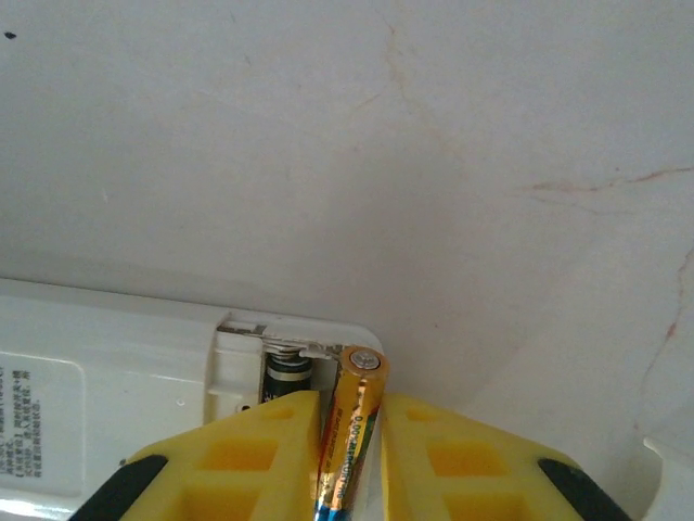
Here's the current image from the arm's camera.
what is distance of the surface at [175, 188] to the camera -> ~3.9 inches
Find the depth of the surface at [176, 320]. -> ~3.6 inches
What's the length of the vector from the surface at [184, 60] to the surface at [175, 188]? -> ~1.1 inches
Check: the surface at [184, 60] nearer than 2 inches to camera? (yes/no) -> no
